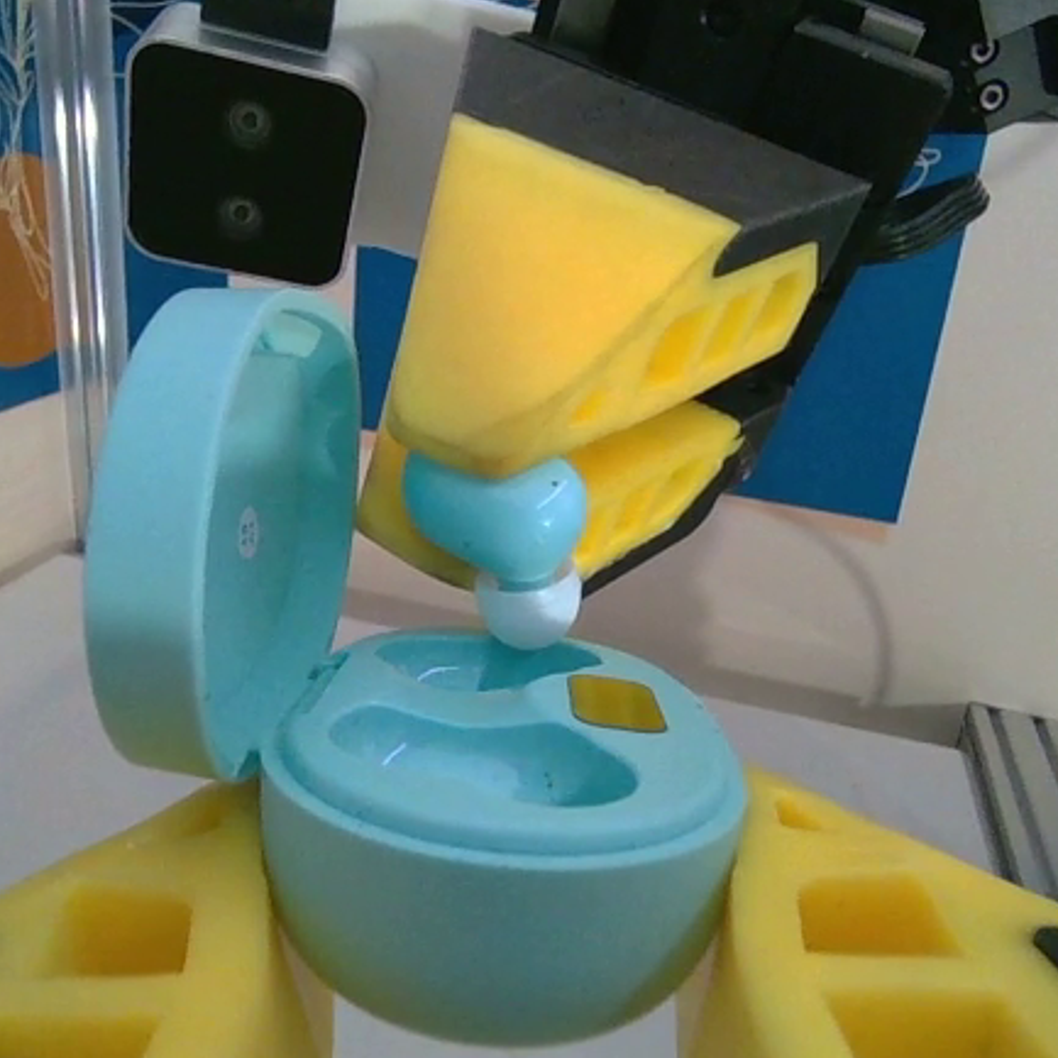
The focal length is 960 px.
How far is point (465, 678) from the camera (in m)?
0.098
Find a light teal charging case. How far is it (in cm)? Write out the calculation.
Pixel: (502, 827)
Edges: (113, 414), (660, 1000)
Size in the image = √((660 - 113)² + (1000 - 414)²) = 802 px
Physical size ≈ 5.6 cm
Distance from the camera = focal length × physical size / size in the image = 960 × 5.6 / 802 = 6.7 cm
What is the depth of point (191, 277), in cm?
77.1
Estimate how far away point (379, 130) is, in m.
0.184
